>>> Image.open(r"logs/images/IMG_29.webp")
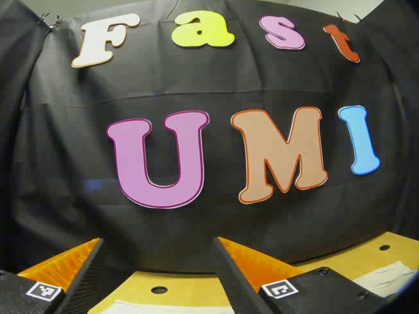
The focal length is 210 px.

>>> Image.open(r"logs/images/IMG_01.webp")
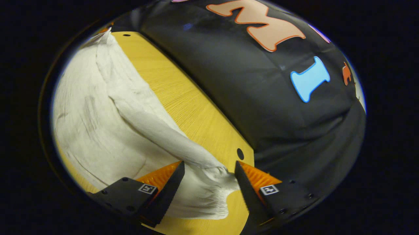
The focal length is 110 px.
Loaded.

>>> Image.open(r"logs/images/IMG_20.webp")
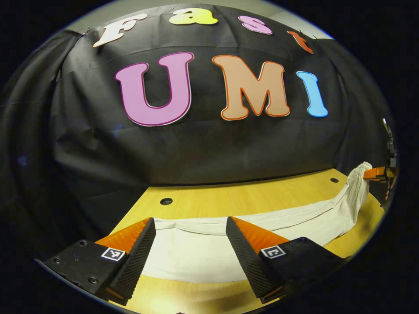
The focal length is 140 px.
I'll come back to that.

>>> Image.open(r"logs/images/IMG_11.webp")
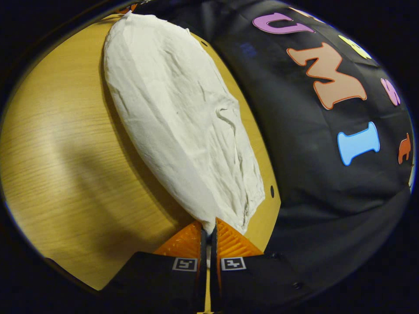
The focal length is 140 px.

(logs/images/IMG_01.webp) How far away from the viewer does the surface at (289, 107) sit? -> 39.3 cm
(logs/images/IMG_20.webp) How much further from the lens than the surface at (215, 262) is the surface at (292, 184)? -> 31.4 cm
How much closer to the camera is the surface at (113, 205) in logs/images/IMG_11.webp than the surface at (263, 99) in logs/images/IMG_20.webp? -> 38.2 cm
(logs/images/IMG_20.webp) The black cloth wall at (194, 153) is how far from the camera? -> 52.4 cm
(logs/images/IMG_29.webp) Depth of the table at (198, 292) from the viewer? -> 51.9 cm
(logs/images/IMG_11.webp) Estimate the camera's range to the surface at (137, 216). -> 10.6 cm
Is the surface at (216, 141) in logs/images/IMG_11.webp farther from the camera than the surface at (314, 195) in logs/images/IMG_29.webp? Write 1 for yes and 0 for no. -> 0
